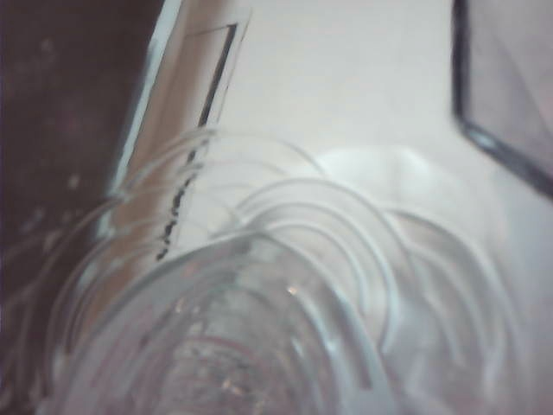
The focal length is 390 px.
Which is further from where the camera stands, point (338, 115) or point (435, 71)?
point (338, 115)

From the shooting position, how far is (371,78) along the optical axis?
0.711ft

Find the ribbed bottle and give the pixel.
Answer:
[258, 328]

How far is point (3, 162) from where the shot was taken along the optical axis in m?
0.355

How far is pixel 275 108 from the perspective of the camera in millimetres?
274

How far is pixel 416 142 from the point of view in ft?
0.614

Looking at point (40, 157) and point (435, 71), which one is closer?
point (435, 71)

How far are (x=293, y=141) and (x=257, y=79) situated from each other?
0.250 ft

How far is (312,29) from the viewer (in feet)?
0.869

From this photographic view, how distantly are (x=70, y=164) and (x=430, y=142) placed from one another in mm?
357

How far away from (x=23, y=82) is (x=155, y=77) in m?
0.133

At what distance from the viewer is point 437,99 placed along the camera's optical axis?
18.4cm

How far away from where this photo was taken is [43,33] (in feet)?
1.167

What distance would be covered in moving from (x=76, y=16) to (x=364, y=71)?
0.303 meters

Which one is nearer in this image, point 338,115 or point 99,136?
point 338,115

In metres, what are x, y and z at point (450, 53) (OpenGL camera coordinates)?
(0.078, 0.073, -0.185)

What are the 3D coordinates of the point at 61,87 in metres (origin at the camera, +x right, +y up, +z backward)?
(-0.212, 0.115, -0.377)

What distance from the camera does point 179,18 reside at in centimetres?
44.2
